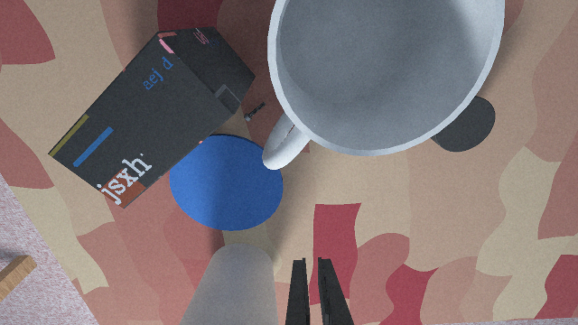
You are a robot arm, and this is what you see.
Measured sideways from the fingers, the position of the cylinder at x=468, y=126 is 10 centimetres to the right.
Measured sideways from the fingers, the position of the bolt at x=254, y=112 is 3 centimetres to the left.
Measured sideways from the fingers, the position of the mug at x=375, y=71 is 5 centimetres to the right.
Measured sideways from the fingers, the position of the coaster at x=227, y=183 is 6 centimetres to the left.
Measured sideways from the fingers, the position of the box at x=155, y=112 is 6 centimetres to the left.
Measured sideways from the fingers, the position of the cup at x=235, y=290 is 5 centimetres to the left.
